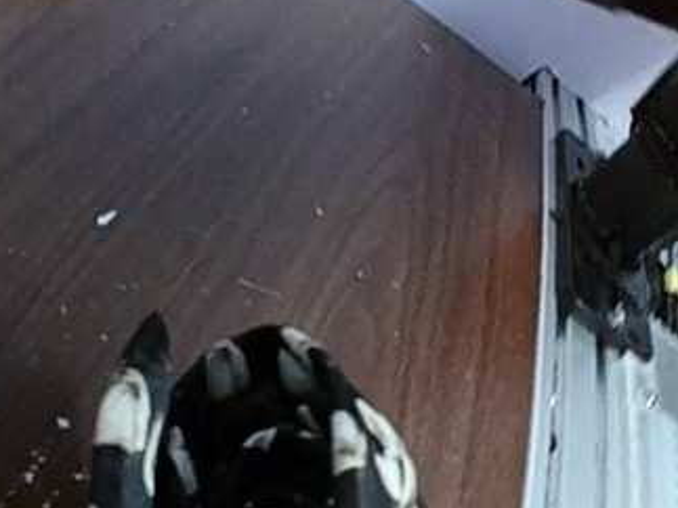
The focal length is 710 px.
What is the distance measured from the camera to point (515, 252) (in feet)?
1.176

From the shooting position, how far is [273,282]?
248 mm

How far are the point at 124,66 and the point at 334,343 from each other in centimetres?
14.3

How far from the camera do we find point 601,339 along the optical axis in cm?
35.3

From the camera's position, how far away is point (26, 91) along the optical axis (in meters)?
0.236

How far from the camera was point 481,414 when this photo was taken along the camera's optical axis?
0.267 metres

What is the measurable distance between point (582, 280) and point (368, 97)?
149mm

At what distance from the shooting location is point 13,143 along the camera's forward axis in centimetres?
21.8

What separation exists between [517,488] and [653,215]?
205mm

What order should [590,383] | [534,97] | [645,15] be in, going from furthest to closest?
1. [534,97]
2. [590,383]
3. [645,15]

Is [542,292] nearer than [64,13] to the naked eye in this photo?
No

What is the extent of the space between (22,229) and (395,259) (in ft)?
0.504

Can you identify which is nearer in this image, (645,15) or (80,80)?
(645,15)

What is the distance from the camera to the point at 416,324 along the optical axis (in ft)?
0.908

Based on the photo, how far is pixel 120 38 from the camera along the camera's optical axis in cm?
28.6

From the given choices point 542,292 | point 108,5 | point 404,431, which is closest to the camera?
point 404,431

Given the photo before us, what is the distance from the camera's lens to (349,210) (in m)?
0.299

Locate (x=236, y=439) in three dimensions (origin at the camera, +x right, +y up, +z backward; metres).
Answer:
(-0.016, -0.029, -0.107)

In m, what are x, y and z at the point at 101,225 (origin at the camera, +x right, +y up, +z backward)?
(-0.077, 0.009, -0.219)

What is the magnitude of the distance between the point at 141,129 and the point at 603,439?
0.243 m

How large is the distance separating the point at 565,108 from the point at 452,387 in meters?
0.363

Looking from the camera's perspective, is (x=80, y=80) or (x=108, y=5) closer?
(x=80, y=80)

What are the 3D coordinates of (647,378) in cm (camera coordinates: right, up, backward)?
(16.8, -6.6, -35.5)
